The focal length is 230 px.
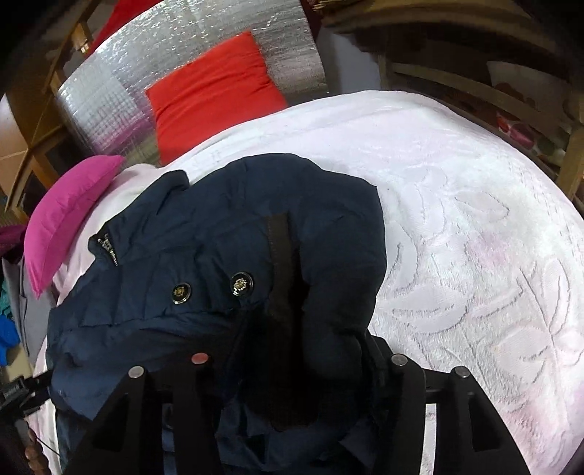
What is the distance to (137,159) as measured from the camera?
2.252 ft

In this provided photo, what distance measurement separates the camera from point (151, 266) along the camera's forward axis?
0.14 metres

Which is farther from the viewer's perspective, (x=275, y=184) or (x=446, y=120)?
(x=446, y=120)

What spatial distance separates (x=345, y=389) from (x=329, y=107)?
447 mm

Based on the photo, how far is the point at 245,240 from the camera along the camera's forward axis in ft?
0.46

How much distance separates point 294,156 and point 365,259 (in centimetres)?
11.1

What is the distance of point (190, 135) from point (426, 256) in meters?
0.60

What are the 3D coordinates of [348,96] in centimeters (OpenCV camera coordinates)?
(11.7, -35.7, 39.7)

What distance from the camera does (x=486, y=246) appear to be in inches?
4.74

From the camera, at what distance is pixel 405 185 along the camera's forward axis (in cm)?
17.7

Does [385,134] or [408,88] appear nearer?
[385,134]

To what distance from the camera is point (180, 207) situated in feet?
0.66

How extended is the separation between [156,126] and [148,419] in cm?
77.7

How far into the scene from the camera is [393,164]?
0.20m

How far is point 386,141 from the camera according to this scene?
0.23 m

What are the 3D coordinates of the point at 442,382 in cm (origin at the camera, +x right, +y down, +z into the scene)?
(5.7, 4.9, 6.4)

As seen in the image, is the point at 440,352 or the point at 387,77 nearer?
the point at 440,352
